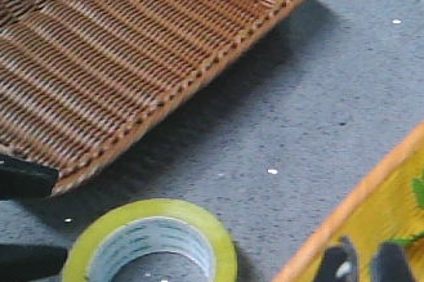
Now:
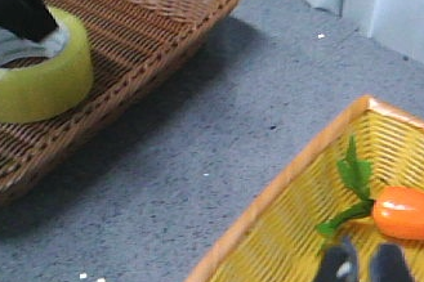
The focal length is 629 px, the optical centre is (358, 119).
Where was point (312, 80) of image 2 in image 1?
[385, 72]
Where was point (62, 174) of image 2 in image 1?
[130, 160]
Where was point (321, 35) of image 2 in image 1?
[397, 20]
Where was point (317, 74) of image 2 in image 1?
[391, 65]
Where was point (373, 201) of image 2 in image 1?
out of view
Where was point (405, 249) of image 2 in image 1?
out of view
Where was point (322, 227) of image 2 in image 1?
hidden
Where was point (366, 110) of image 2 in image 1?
out of view
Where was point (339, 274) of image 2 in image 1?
on the gripper
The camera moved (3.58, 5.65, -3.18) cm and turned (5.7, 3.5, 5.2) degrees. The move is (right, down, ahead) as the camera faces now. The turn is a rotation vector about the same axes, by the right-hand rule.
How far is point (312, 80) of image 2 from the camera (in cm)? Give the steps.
Same point in image 1: (385, 72)
Lens distortion: small
Corrected for the turn = (385, 72) rotated by (-5.7, -3.5, -5.2) degrees = (345, 134)
Shift in y = 134 - 80 = 54 px
Pixels from centre = 134 - 119 = 15 px
Depth = (focal length * move down - pixels from centre * move ahead) / shift = (629 * 5.65 - 15 * (-3.18)) / 54 = (3553.85 - (-47.7)) / 54 = 3601.55 / 54 = 66.7 cm
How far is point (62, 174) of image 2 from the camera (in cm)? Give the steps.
Same point in image 1: (130, 160)
Lens distortion: small
Corrected for the turn = (130, 160) rotated by (-5.7, -3.5, -5.2) degrees = (90, 248)
Shift in y = 248 - 174 = 74 px
Pixels from centre = 248 - 119 = 129 px
Depth = (focal length * move down - pixels from centre * move ahead) / shift = (629 * 5.65 - 129 * (-3.18)) / 74 = (3553.85 - (-410.22)) / 74 = 3964.07 / 74 = 53.6 cm
